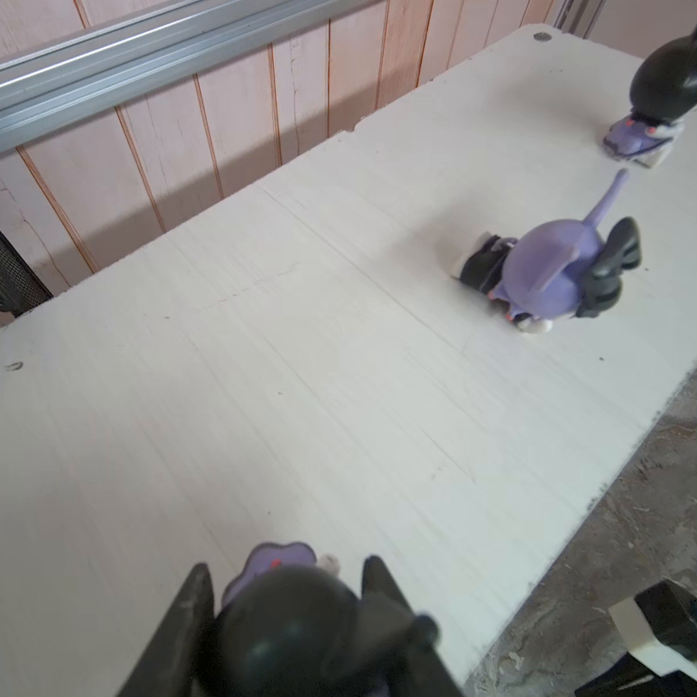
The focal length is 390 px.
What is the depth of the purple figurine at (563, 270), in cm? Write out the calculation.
Real size ~ 3.4 cm
Endpoints: (541, 225), (586, 316)
Size in pixels = sqrt((586 - 541)**2 + (316 - 225)**2) = 102 px
Distance = focal length * real size / size in pixels = 390 * 3.4 / 102 = 13.0 cm
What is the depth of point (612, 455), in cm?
13.1
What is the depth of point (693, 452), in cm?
46.9
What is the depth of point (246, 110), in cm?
34.7
